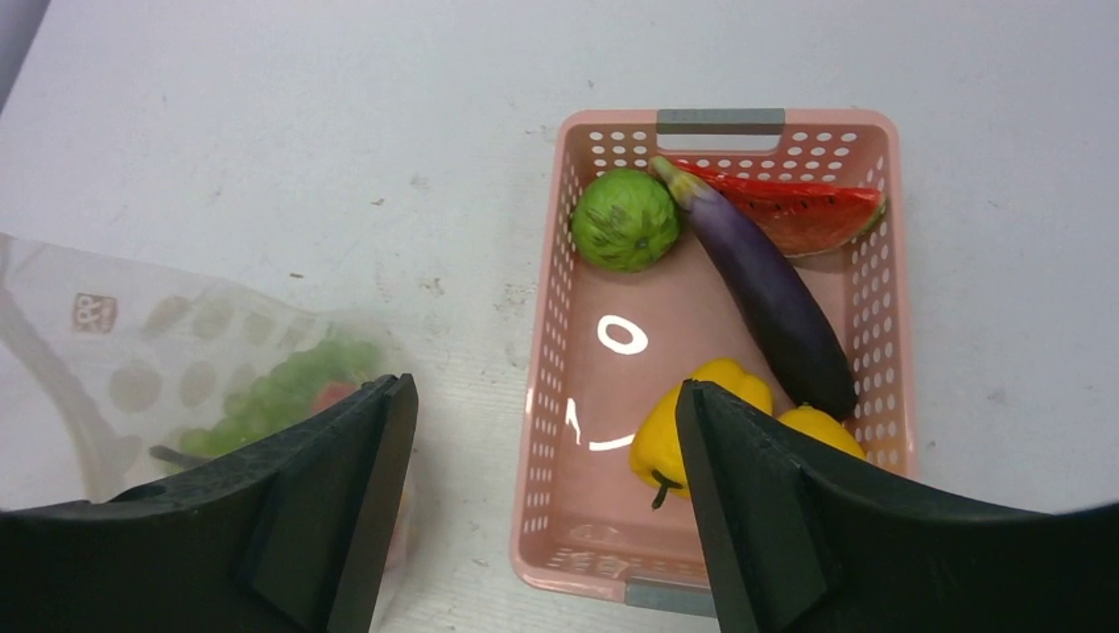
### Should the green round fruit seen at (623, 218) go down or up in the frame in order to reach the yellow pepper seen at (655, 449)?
Down.

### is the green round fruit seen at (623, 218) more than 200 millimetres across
No.

